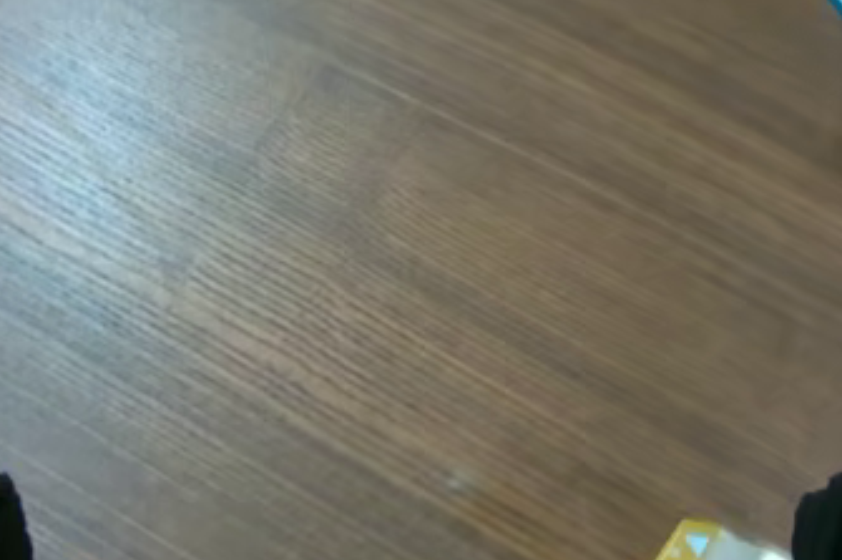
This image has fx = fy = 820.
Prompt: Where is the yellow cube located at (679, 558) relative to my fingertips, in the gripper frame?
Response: right by 6.8 cm, down by 10.1 cm, forward by 8.5 cm

